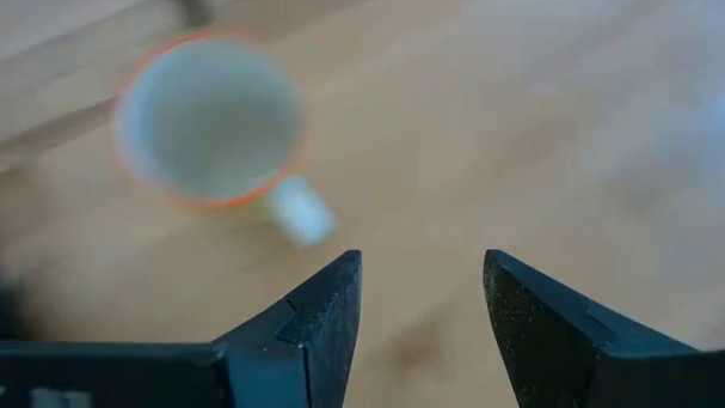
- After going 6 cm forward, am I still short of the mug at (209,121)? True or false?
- true
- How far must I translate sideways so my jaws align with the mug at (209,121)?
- left: 10.1 cm
